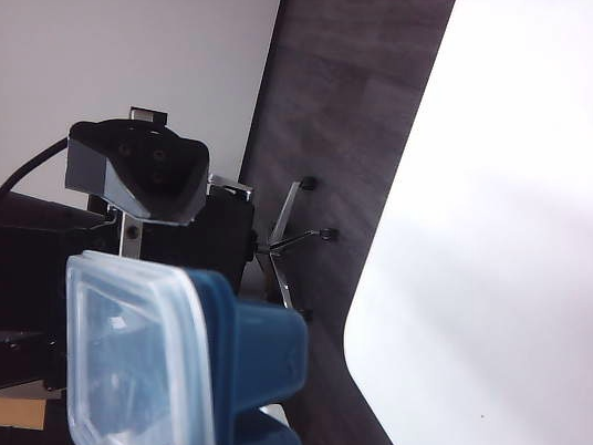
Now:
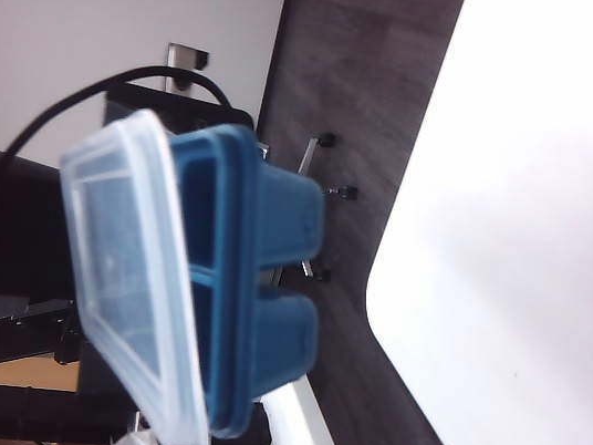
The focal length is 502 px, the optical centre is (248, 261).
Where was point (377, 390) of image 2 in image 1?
[359, 432]
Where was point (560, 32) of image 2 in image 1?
[515, 105]
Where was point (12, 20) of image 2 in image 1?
[3, 62]
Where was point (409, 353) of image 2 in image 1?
[385, 398]
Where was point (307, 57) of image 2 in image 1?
[290, 104]
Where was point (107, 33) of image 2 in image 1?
[97, 77]
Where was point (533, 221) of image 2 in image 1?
[495, 276]
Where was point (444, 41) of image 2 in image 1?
[419, 94]
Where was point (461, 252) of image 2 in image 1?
[432, 302]
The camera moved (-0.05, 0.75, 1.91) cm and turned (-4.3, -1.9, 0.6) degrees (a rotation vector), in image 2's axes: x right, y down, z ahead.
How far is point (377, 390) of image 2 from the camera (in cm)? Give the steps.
Match in image 1: (359, 432)
Lens distortion: small
With the camera's turn undone = (359, 432) rotated by (4.3, 1.9, -0.6) degrees = (375, 391)
Parallax in x = 375 - 377 = -2 px, too small to triangulate
Depth by eye ~ 157.3 cm
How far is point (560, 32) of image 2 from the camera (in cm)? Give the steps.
Match in image 1: (515, 105)
Lens distortion: small
With the camera's turn undone = (515, 105) rotated by (4.3, 1.9, -0.6) degrees = (543, 56)
Parallax in y = 56 - 32 = 24 px
Pixels from centre = 56 - 261 = -205 px
Depth = (focal length * move down - pixels from centre * move ahead) / parallax = (502 * 0.75 - (-205) * 1.91) / 24 = (376.5 - (-391.55)) / 24 = 768.05 / 24 = 32.0 cm
